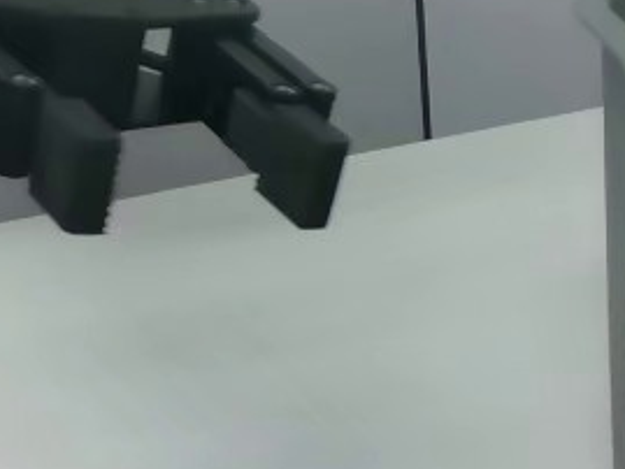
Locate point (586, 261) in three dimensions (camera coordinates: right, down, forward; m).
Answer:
(0.125, 0.012, 0.652)

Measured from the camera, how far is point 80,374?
24.17 inches

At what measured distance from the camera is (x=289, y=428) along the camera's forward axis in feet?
1.851

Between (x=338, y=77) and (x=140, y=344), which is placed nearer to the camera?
(x=140, y=344)

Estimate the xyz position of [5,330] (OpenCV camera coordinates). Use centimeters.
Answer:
(-14.3, 4.5, 65.2)

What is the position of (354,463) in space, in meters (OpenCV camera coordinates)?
(0.016, 0.088, 0.540)

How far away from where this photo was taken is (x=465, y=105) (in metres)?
0.913

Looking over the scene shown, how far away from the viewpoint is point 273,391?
588mm

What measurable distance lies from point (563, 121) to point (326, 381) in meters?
0.269

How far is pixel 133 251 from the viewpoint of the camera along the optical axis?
708mm

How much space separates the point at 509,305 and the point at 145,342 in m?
0.164

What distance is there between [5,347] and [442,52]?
0.377 m

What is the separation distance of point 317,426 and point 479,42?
0.398 meters

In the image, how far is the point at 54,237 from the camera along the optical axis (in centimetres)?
73.0

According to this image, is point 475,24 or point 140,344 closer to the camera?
point 140,344

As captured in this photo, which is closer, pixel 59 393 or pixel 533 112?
pixel 59 393

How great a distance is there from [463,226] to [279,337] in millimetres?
123

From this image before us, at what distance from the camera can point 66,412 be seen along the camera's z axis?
1.935 ft

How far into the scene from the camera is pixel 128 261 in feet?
2.292

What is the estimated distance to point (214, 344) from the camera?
0.623m

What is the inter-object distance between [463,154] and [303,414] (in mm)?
242
